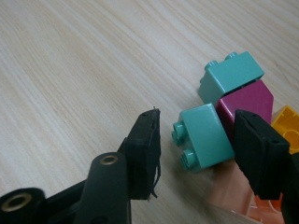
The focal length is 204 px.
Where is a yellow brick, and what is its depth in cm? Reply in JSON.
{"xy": [297, 133], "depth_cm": 12.2}
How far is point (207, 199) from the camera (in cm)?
12.3
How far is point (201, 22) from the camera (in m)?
0.176
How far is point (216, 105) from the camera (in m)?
0.117
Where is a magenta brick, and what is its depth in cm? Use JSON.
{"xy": [249, 100], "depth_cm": 11.6}
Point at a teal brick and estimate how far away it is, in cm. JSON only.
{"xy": [207, 135], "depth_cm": 10.5}
